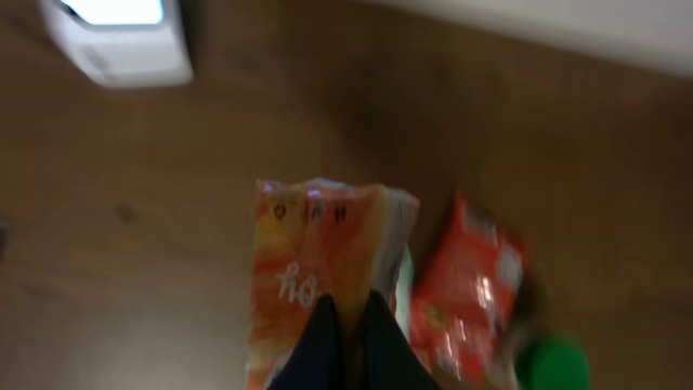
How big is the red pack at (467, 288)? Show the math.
Real size ≈ 16.1 cm
Edge pixels: (435, 363), (495, 226)
Apparent size = sqrt((495 - 435)^2 + (363 - 226)^2) = 150 px
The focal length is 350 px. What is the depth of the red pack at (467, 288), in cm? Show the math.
Depth = focal length * real size / apparent size = 350 * 16.1 / 150 = 37.6 cm
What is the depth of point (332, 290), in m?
0.093
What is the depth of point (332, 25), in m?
0.396
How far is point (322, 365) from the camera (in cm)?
6.0
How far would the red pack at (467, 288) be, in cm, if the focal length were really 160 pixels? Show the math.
Depth = focal length * real size / apparent size = 160 * 16.1 / 150 = 17.2 cm
